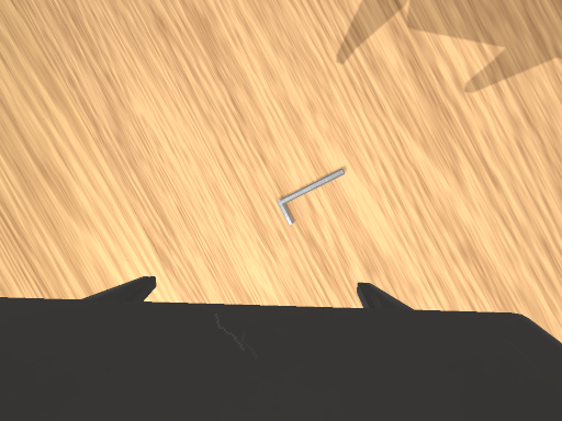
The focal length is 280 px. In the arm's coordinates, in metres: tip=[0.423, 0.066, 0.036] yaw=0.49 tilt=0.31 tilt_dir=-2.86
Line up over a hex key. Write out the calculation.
Hex key: pixel (305, 191)
Spot straight below the gripper: (321, 215)
Error right in the picture ~ -0.012 m
Error up in the picture ~ 0.018 m
Picture right, in the arm's axes = (cos(yaw), sin(yaw)) = (cos(0.49), sin(0.49)) = (0.882, 0.471)
Picture up, in the arm's axes = (-sin(yaw), cos(yaw)) = (-0.471, 0.882)
Move = error right * picture right + error up * picture up = -0.012 * (0.882, 0.471) + 0.018 * (-0.471, 0.882) = (-0.019, 0.010) m
New position = tip + move = (0.423, 0.066) + (-0.019, 0.010) = (0.404, 0.076) m
Length of the move = sqrt((-0.019)**2 + 0.010**2) = 0.021 m
Already lined up (within 0.02 m)? 0.021 >= 0.02, so no
